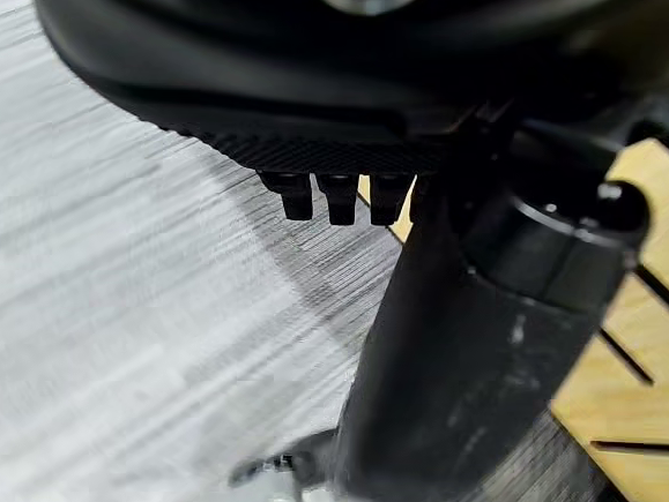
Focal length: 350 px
Query: Check whether the distance from the camera to point [668, 350] exceeds 58 cm.
Result: No
Query: how far is it point [254, 376] to point [138, 374]
A rough figure will do.
Result: 18 cm
Query: How far into the scene is point [146, 487], counting from the camera? A rough figure will do.
Result: 51 cm
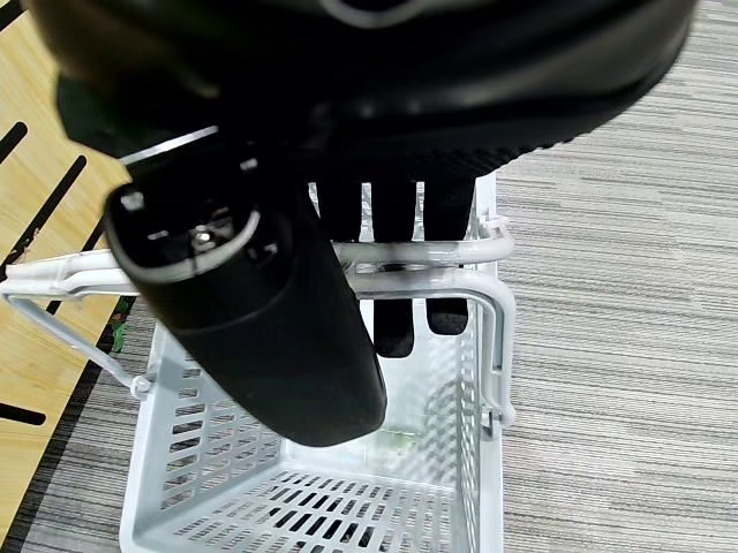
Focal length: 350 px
Query: Check whether the distance from the camera to point [273, 421] exceeds 20 cm.
Result: No
Query: how far is it point [559, 289] to point [698, 285]
A rough figure will do.
Result: 29 cm
Query: How far into the scene is point [323, 331], counting from the camera? A rough figure will do.
Result: 6 cm
